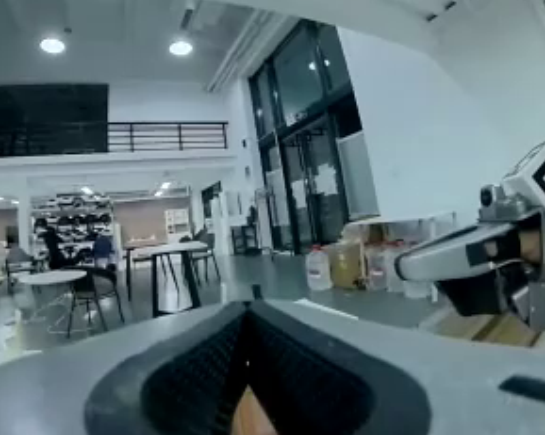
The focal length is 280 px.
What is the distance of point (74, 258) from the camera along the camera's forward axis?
5714mm

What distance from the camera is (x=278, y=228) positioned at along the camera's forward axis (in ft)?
21.983

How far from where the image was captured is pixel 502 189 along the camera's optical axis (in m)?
0.242

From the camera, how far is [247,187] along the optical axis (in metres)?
6.983

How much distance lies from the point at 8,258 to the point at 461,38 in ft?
23.367

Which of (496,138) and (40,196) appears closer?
(496,138)

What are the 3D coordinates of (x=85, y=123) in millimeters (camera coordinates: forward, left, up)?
(6087, 4789, 2290)

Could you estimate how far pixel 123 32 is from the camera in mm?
5644

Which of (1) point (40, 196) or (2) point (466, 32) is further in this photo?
(1) point (40, 196)

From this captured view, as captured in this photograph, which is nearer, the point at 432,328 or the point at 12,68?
the point at 432,328

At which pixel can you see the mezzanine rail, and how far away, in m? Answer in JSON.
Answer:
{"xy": [104, 134], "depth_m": 6.347}

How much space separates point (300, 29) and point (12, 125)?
769.8cm

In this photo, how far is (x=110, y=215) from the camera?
6.185m

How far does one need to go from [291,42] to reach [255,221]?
4.204 m

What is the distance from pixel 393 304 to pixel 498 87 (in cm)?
221.7

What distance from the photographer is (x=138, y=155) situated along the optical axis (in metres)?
6.259

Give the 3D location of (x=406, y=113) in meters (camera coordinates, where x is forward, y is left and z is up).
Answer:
(3.021, -1.575, 1.143)

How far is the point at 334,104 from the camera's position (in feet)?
14.422
